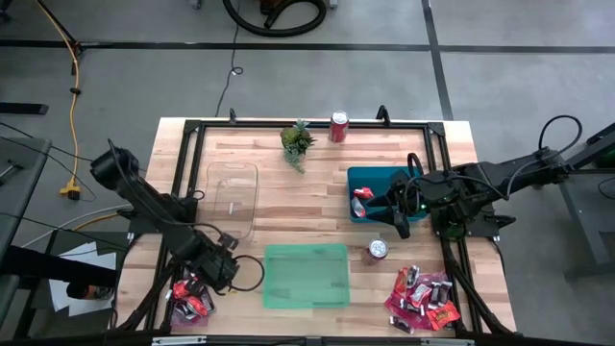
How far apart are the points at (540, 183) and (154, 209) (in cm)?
91.5
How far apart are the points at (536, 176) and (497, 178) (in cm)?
19.8
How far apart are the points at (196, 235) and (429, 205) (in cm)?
53.3
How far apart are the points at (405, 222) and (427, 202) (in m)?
0.08
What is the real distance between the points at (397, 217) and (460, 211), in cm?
34.4
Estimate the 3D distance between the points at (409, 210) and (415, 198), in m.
0.04
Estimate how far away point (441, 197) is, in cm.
60.0
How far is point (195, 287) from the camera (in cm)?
81.4
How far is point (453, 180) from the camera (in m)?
0.60
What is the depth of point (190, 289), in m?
0.81
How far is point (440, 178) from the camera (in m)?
0.61
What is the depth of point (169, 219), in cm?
68.5
